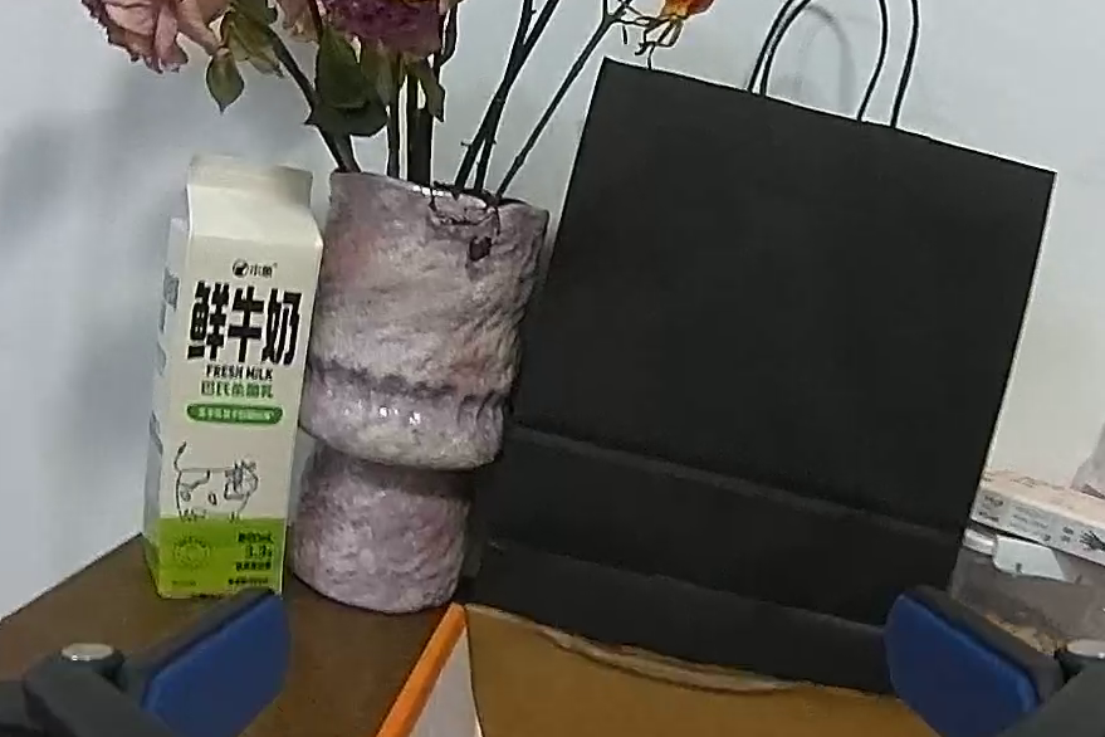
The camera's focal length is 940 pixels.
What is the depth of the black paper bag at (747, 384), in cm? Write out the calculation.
Real span: about 25.6 cm
Opposite edges: (526, 327), (987, 447)
Span in the image = sqrt((987 - 526)^2 + (447 - 327)^2) = 476 px
Distance = focal length * real span / span in the image = 940 * 25.6 / 476 = 50.6 cm
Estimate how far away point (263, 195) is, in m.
0.474
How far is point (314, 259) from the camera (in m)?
0.469
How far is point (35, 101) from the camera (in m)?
0.612
